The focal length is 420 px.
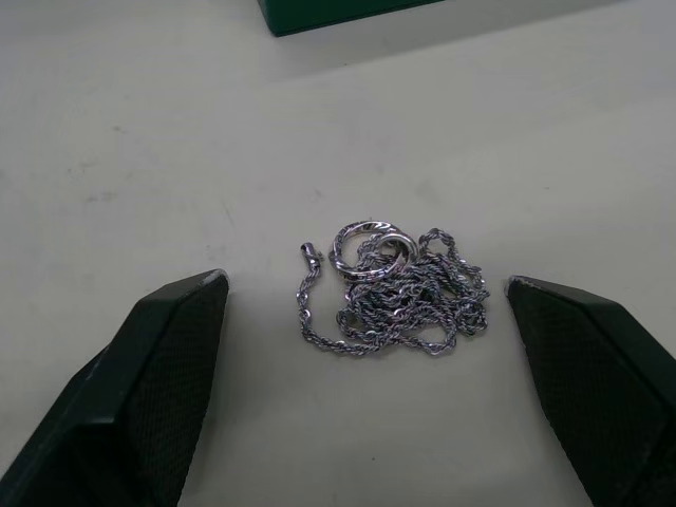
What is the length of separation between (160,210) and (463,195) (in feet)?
0.27

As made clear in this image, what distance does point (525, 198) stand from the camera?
0.11 metres

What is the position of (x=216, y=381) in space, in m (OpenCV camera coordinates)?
(-0.026, 0.028, 0.091)

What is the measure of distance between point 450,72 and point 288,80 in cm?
5.4

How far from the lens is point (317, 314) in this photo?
0.10 metres

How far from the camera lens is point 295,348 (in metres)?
0.10

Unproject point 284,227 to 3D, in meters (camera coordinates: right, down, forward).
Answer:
(-0.014, -0.007, 0.110)

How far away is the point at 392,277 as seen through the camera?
0.10 m

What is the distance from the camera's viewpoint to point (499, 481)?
0.08m

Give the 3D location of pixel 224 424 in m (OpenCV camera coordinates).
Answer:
(-0.023, 0.035, 0.086)

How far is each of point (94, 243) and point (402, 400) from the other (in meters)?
0.09

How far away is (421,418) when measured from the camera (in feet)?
0.28

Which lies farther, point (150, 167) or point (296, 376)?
point (150, 167)

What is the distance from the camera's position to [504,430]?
0.278 ft

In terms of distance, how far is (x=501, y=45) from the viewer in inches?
5.71

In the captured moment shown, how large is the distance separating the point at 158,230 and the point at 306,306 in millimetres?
45

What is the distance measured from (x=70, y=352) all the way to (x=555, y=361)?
10.5cm

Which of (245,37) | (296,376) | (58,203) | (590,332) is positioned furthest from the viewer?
(245,37)

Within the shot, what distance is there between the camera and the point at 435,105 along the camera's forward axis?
0.13 meters

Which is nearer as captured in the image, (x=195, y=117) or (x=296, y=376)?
(x=296, y=376)

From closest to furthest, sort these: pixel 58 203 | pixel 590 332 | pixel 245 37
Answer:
pixel 590 332
pixel 58 203
pixel 245 37

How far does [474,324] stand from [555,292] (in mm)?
19

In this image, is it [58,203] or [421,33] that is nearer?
[58,203]
